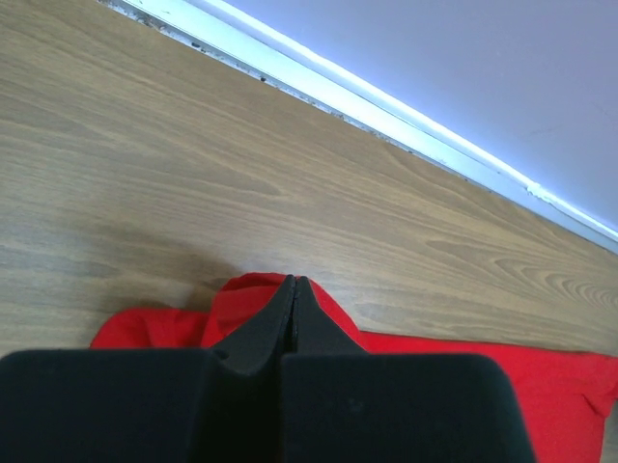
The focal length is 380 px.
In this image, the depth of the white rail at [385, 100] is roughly 12 inches.
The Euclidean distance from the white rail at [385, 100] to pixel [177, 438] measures 13 inches.
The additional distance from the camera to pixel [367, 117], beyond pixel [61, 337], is 4 inches.
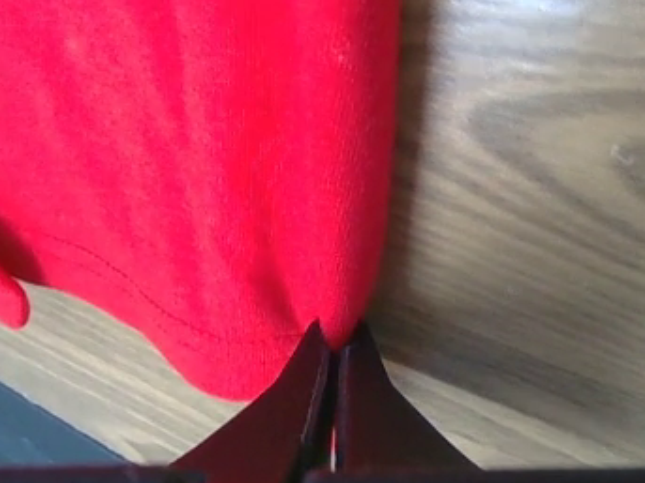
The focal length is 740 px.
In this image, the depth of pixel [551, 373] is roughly 5 inches.
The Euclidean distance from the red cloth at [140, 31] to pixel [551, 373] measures 4 inches.
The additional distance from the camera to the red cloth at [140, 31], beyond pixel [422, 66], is 1 inch.
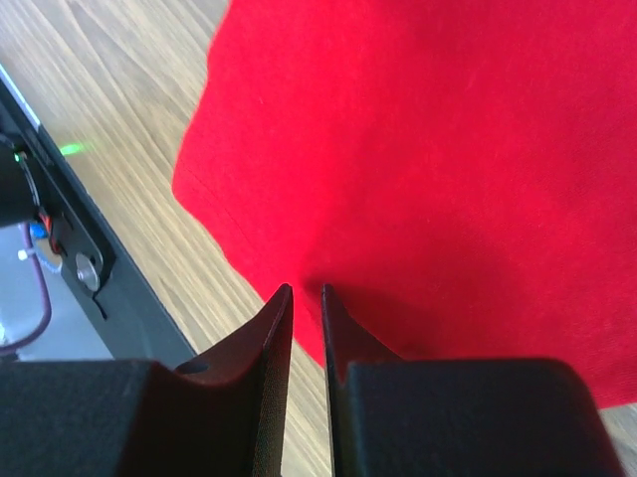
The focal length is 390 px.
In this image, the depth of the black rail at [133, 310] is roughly 11 inches.
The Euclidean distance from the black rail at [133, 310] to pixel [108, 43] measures 7 inches.
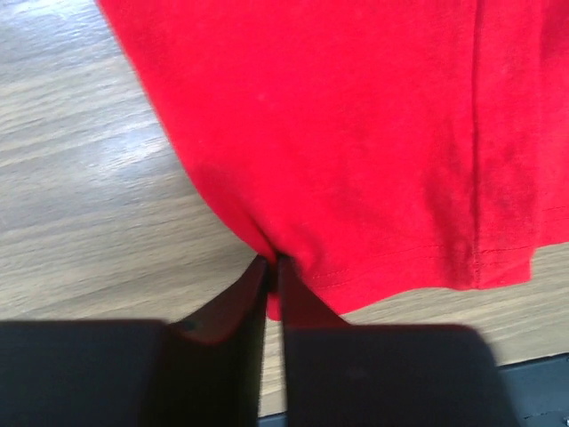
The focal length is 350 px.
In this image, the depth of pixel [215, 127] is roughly 5 inches.
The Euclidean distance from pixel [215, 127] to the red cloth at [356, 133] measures 2 inches.
